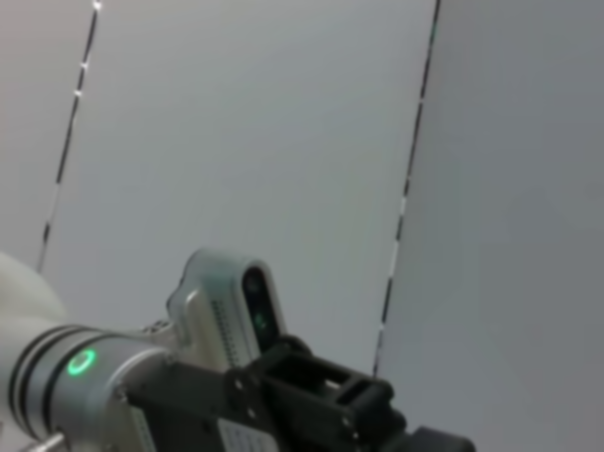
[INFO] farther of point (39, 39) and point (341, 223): Point (341, 223)
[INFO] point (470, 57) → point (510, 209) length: 20.9 centimeters
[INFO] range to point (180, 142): 81.6 centimeters
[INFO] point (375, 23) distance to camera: 91.4 centimeters
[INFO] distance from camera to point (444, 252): 84.4 centimeters
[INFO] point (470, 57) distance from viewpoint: 87.7 centimeters
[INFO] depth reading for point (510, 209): 76.8 centimeters
